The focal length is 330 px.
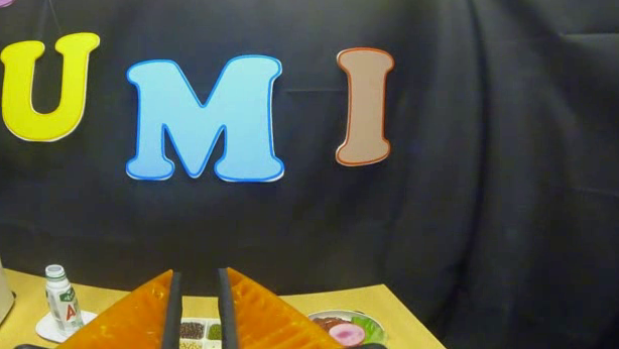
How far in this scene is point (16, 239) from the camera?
614mm

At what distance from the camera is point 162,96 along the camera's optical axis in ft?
2.097

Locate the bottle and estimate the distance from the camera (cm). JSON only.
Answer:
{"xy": [62, 300], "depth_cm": 45.3}

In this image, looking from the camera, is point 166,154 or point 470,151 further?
point 470,151

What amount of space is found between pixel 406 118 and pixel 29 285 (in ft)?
3.606

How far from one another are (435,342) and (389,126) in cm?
57.5

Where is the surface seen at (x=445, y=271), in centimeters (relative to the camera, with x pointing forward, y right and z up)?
(89.9, 42.7, -33.0)

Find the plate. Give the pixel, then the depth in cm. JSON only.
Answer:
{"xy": [348, 329], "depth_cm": 64.5}

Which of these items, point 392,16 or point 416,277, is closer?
point 392,16

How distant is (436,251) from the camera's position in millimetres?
871

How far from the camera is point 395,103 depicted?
76.5 cm

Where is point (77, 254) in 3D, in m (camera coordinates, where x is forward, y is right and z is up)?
(0.662, -0.562, -0.254)

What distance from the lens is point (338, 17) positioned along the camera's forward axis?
0.702 meters

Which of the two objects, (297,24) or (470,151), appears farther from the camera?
(470,151)

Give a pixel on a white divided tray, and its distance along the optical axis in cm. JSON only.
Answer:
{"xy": [197, 341], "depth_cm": 57.0}

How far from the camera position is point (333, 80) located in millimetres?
721

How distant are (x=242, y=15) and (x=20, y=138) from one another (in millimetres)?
652

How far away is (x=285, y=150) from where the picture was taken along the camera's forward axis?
72.5 centimetres

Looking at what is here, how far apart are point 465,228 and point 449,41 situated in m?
0.574

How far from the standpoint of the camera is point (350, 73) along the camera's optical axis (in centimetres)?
72.6
